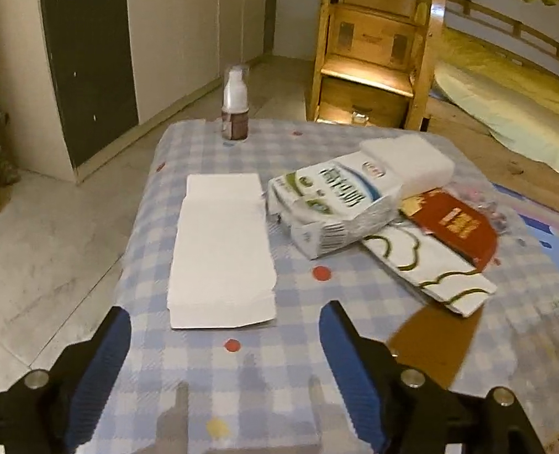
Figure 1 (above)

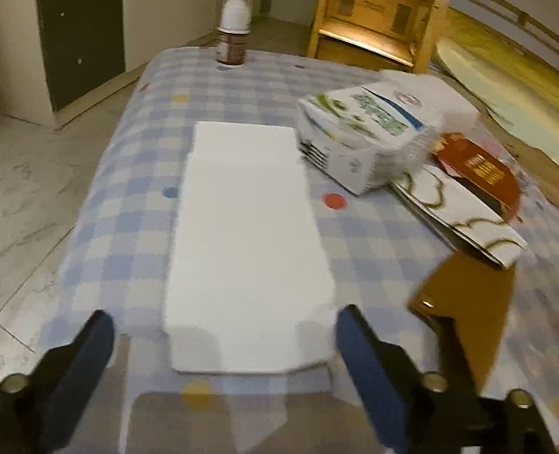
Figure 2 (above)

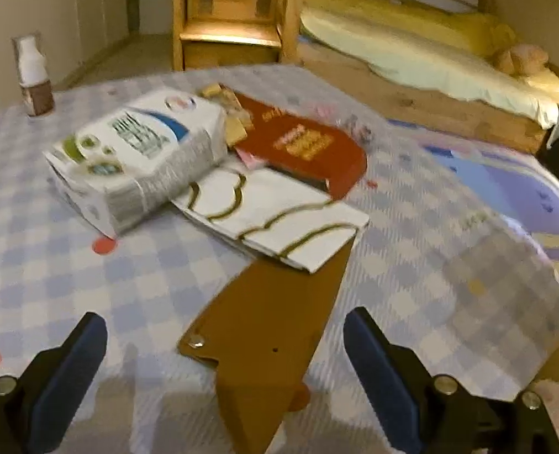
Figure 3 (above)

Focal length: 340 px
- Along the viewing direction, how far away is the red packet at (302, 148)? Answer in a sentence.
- The camera's distance to the red packet at (302, 148) comes out to 243 millimetres.
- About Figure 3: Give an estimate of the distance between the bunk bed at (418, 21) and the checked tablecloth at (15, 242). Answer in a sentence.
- The distance separating the bunk bed at (418, 21) and the checked tablecloth at (15, 242) is roughly 2549 millimetres.
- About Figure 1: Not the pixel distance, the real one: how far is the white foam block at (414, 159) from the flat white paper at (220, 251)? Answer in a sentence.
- Going straight from the white foam block at (414, 159) to the flat white paper at (220, 251) covers 213 millimetres.
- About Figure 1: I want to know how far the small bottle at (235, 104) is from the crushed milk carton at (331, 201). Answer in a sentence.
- The segment joining the small bottle at (235, 104) and the crushed milk carton at (331, 201) has a length of 184 millimetres.
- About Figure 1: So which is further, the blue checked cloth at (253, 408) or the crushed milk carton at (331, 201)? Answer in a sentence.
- Between the crushed milk carton at (331, 201) and the blue checked cloth at (253, 408), the one that lies farther from the camera is the crushed milk carton.
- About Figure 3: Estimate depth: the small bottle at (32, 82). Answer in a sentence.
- The depth at the small bottle at (32, 82) is 251 millimetres.
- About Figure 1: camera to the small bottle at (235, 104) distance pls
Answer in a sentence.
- The picture puts the small bottle at (235, 104) at a depth of 378 millimetres.
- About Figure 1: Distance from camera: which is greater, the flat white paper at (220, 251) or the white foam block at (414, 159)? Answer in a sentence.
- From the camera's viewpoint, the farther of the flat white paper at (220, 251) and the white foam block at (414, 159) is the white foam block.
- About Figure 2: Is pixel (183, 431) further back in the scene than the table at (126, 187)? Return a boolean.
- False
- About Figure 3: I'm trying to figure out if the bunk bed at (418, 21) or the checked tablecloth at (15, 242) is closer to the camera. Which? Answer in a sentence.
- Of the bunk bed at (418, 21) and the checked tablecloth at (15, 242), the camera is closer to the checked tablecloth.
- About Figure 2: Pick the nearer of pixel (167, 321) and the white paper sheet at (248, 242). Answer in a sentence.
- In the comparison between pixel (167, 321) and the white paper sheet at (248, 242), the closer to the camera is pixel (167, 321).
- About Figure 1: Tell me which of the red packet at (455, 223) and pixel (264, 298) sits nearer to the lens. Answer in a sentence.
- Comparing how far the red packet at (455, 223) and pixel (264, 298) are from the camera, the nearer is pixel (264, 298).
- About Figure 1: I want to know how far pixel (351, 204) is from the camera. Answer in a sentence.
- The depth of pixel (351, 204) is 275 millimetres.
